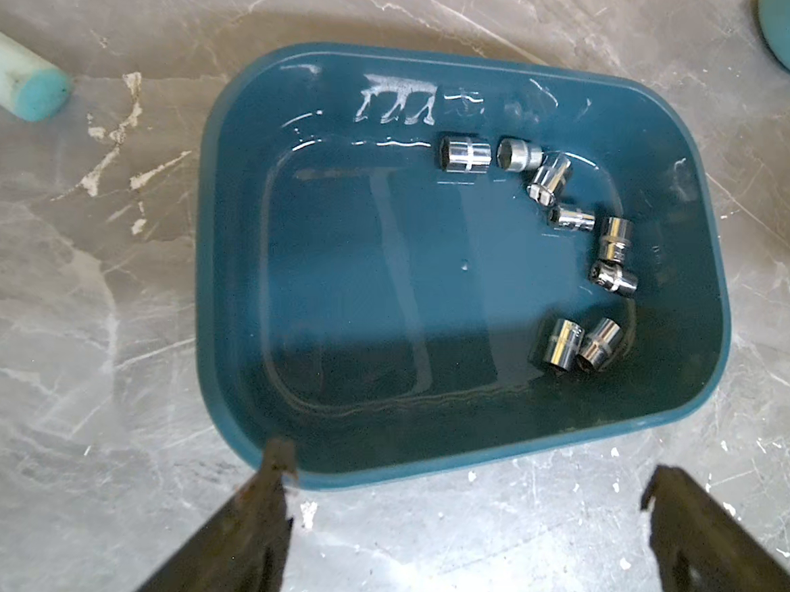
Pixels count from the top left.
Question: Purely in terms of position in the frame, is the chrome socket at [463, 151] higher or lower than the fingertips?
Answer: higher

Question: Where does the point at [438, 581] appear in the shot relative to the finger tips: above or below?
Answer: below

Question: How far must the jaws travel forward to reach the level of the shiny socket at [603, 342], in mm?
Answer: about 143mm

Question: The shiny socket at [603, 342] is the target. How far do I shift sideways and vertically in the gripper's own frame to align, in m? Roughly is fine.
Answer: right by 0.08m; down by 0.08m

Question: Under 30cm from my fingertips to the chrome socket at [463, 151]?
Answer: yes

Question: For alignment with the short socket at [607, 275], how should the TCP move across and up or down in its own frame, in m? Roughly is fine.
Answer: right by 0.09m; down by 0.06m

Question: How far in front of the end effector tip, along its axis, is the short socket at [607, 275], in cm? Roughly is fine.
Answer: about 17cm

